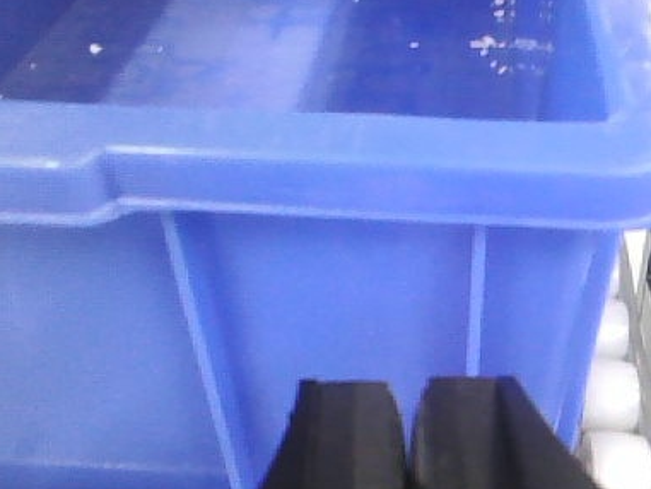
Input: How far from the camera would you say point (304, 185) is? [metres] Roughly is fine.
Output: 0.16 m
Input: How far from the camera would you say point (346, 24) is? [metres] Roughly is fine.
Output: 0.57 m
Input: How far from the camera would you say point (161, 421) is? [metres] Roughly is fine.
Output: 0.23 m
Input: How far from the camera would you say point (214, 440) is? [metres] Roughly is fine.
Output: 0.24 m
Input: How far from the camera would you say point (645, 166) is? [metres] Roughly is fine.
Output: 0.15 m
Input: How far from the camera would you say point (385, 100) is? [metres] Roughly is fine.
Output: 0.50 m
